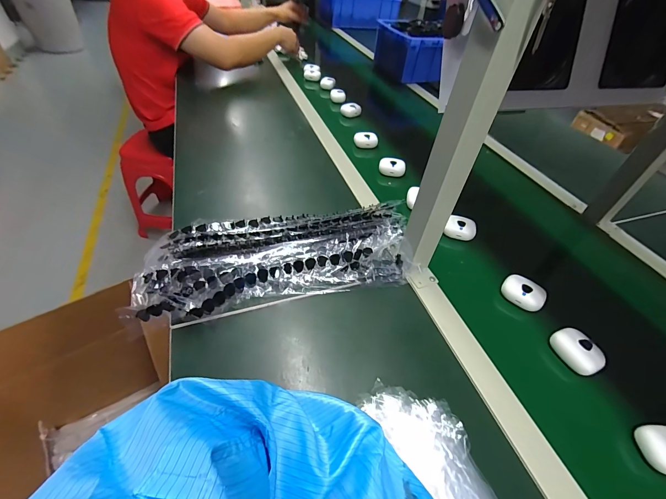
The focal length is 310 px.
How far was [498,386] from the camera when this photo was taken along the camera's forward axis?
381mm

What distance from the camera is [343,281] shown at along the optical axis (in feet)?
1.556

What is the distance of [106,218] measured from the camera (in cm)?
161.8

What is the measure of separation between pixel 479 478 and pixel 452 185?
0.318m

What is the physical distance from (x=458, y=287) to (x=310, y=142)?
0.517 meters

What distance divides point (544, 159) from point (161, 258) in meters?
1.065

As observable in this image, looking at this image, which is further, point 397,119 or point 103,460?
point 397,119

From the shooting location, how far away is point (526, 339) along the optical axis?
18.41 inches

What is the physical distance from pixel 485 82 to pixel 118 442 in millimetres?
417

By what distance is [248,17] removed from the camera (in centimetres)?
136.9

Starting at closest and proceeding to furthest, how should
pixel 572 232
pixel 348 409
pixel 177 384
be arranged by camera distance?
pixel 177 384 < pixel 348 409 < pixel 572 232

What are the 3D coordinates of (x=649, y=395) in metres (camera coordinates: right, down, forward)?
(0.399, 0.184, 0.390)

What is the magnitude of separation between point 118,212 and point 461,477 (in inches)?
75.65

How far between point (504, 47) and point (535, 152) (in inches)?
33.43

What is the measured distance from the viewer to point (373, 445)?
0.913ft

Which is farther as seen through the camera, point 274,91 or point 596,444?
point 274,91

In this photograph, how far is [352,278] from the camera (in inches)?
18.73

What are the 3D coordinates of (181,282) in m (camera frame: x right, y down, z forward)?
(-0.212, 0.047, 0.432)

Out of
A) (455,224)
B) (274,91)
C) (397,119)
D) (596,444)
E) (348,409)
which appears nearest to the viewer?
(348,409)

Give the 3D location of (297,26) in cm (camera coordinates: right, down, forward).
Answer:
(-24.7, -157.5, 218.3)

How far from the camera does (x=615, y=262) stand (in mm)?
567

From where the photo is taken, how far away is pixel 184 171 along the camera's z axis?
679 millimetres

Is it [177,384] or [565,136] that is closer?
[177,384]
